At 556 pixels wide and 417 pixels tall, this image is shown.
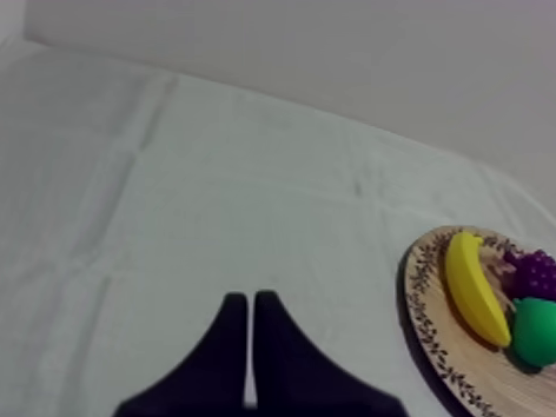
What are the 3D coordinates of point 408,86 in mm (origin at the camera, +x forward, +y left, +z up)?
(677, -206, 190)

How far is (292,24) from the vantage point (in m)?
0.620

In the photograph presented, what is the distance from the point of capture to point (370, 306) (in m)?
0.410

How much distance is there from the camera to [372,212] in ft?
1.724

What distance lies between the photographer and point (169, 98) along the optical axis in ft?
1.908

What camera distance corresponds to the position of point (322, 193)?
524mm

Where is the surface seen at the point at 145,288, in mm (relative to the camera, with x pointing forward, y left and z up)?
(341, 103, -62)

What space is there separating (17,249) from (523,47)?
2.463ft

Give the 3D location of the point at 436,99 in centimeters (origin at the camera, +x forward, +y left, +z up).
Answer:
(69.0, -25.7, 17.5)

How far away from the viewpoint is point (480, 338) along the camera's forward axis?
0.410 metres

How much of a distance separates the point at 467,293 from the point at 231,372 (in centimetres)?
39.6

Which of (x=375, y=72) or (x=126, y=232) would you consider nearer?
(x=126, y=232)

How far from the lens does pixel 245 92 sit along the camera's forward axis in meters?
0.663

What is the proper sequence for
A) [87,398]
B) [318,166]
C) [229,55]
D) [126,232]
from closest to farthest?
[87,398] < [126,232] < [318,166] < [229,55]

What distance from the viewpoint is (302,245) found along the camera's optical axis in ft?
1.454

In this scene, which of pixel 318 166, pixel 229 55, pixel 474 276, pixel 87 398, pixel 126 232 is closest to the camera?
pixel 87 398

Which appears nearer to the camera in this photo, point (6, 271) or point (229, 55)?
point (6, 271)

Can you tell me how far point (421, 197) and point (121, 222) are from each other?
39.2 cm

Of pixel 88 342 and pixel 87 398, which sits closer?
pixel 87 398

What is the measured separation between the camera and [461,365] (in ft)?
1.214

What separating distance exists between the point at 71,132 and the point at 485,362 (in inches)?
19.42

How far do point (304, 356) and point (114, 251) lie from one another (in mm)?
305

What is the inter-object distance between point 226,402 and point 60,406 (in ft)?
0.770
